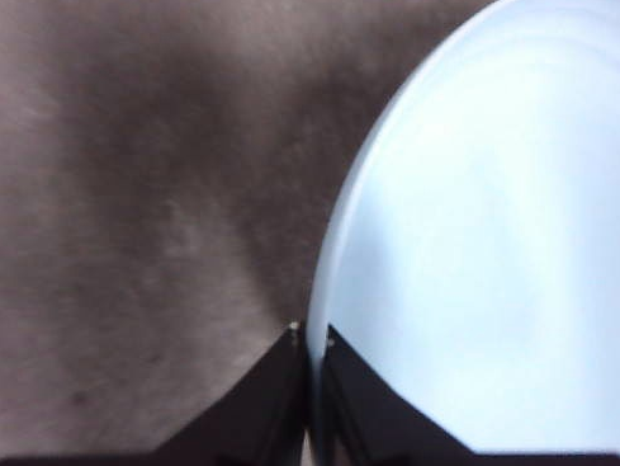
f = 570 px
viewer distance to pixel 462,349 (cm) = 17.1
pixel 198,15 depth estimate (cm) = 23.2
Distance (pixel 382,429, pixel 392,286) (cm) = 7.3
